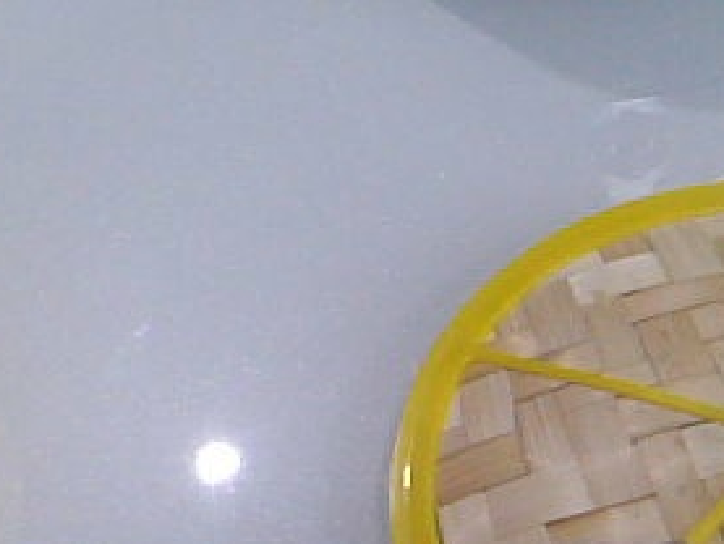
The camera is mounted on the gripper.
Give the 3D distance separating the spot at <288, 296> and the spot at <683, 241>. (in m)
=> 0.134 m
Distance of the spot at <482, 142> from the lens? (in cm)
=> 48.6 cm
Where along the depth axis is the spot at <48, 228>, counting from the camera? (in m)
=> 0.489 m
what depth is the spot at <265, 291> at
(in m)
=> 0.457 m
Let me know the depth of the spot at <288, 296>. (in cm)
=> 45.4 cm
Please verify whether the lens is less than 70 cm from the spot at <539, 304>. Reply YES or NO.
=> YES
